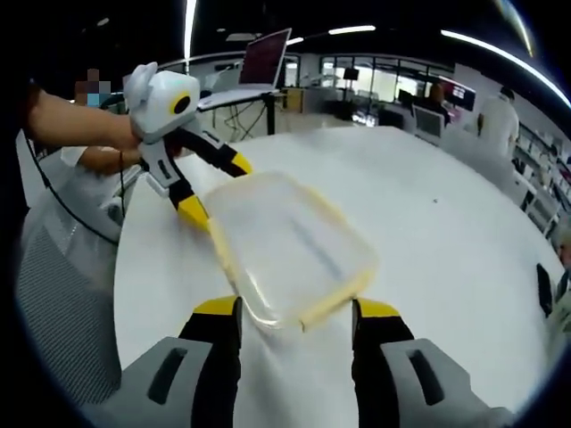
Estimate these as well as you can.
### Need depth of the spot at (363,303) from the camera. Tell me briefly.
Measured from the camera, the spot at (363,303) is 9.5 centimetres away.

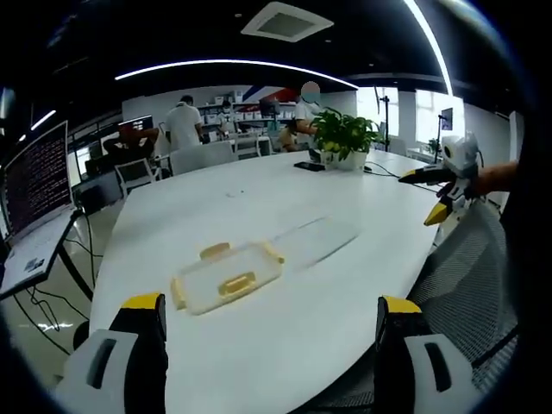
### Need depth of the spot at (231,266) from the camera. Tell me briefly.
Measured from the camera, the spot at (231,266) is 31.8 centimetres away.

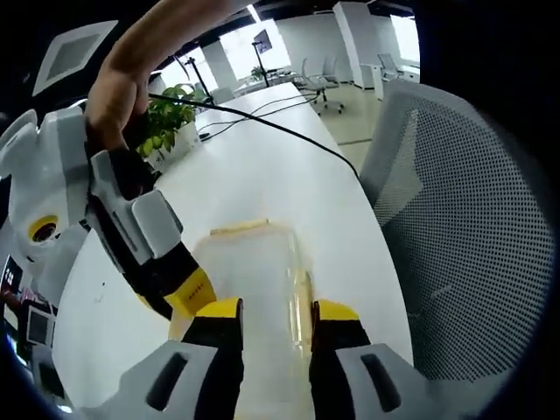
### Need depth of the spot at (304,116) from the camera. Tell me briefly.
Measured from the camera, the spot at (304,116) is 54.7 centimetres away.

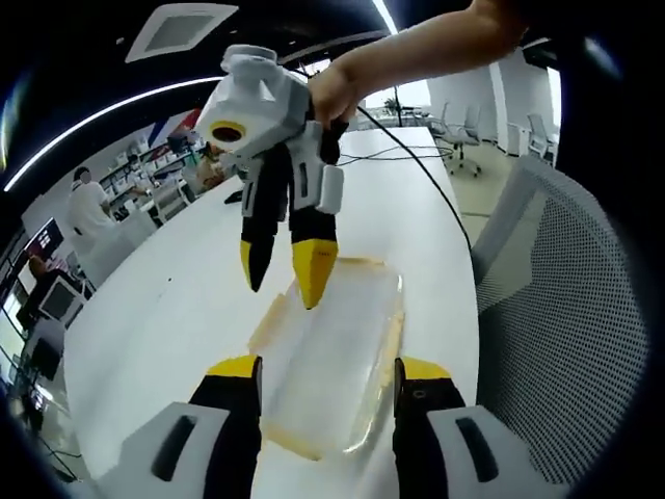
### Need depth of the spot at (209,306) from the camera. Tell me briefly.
Measured from the camera, the spot at (209,306) is 31.9 centimetres away.

